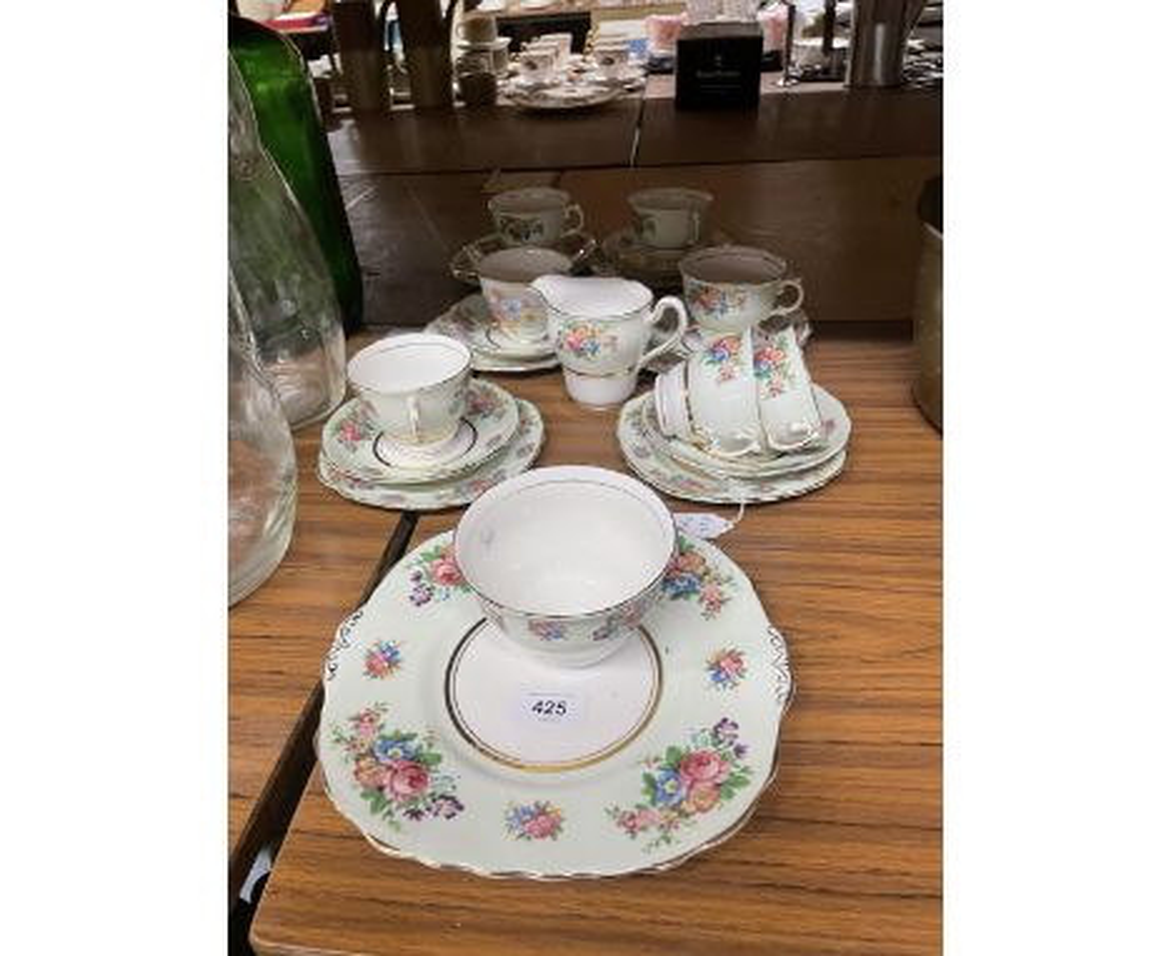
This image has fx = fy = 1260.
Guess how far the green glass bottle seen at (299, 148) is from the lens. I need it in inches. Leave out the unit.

36.0

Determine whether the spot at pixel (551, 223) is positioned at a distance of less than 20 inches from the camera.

No.

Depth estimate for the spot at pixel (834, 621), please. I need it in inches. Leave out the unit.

27.0

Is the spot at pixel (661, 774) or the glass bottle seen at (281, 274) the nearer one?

spot at pixel (661, 774)

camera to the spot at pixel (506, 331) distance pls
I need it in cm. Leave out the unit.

93.6

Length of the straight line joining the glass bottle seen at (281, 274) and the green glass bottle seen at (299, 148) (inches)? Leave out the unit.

4.5

